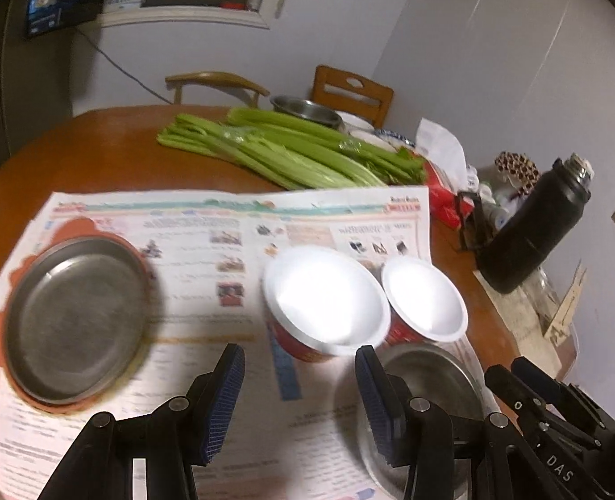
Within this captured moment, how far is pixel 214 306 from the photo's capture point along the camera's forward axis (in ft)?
0.759

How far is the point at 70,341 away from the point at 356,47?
1.584 m

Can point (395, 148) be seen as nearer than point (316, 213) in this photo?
No

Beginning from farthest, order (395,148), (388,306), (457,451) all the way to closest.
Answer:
1. (395,148)
2. (388,306)
3. (457,451)

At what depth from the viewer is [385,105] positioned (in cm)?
120.7

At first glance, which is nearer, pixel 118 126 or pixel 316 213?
pixel 316 213

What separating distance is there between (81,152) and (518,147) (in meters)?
1.156

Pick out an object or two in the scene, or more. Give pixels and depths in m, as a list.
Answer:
- orange flower-shaped plate (77, 228): 0.182 m
- steel plate (72, 313): 0.153 m
- newspaper (201, 251): 0.269 m

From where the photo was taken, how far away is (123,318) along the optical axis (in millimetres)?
164

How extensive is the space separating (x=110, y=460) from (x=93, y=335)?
0.149m

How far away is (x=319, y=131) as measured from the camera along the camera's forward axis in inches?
18.11

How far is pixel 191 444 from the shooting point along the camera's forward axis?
0.058 m

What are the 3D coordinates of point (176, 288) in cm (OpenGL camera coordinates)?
(-12.1, -3.3, -23.1)

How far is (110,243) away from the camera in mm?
185

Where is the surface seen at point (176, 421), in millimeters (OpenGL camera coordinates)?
(-38, -49, -61)

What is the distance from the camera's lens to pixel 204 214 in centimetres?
31.1

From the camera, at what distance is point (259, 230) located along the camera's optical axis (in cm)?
31.9

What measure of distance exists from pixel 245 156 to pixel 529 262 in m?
0.498
